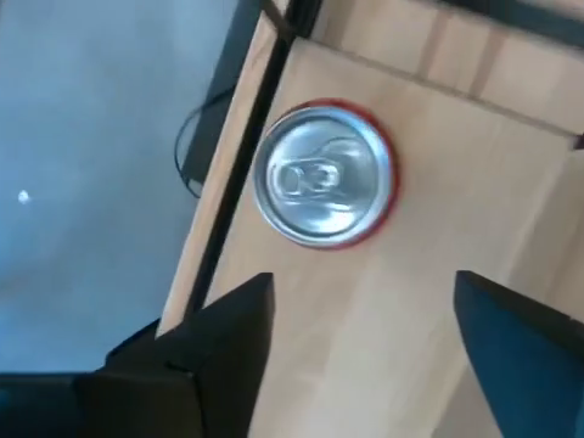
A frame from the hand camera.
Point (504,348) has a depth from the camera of eight centimetres.
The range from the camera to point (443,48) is twenty-nine centimetres.
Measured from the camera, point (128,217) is one hundred thirty-eight centimetres away.
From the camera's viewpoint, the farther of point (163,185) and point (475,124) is point (163,185).
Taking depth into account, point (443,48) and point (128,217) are one hundred twenty-eight centimetres apart.
